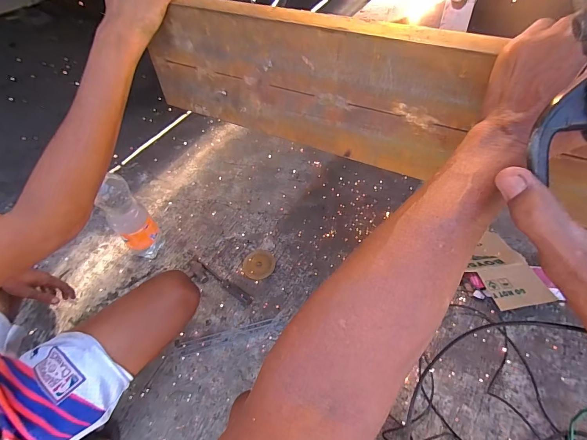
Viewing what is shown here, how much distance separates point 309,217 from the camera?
103.5 centimetres

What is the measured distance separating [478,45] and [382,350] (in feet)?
0.869

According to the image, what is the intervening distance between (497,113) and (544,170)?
0.281ft

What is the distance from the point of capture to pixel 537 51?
0.227 metres

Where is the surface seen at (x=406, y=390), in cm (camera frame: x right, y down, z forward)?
(26.3, 39.7, 72.7)

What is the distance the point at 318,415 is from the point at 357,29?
0.322 metres

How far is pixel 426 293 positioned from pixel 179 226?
970 millimetres

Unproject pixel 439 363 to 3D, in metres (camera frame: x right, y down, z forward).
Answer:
(0.355, 0.348, 0.760)

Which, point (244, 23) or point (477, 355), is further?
point (477, 355)

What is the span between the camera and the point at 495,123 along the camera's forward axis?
250mm

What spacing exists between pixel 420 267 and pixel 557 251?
7.3 centimetres

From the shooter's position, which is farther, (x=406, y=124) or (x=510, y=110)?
(x=406, y=124)

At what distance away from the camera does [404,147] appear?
0.367 m

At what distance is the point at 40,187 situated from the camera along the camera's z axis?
0.366 m

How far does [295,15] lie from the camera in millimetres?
331

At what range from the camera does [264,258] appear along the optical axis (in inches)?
37.98

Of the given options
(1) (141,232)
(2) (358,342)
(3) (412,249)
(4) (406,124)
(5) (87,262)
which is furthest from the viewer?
(5) (87,262)

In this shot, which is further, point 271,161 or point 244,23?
point 271,161

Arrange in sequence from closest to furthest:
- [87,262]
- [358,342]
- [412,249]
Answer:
[358,342]
[412,249]
[87,262]

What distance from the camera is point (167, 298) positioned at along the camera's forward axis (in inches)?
23.79

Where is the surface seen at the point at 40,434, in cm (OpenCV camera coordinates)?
(-38.8, 32.9, 47.9)

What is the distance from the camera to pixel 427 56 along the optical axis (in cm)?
28.4
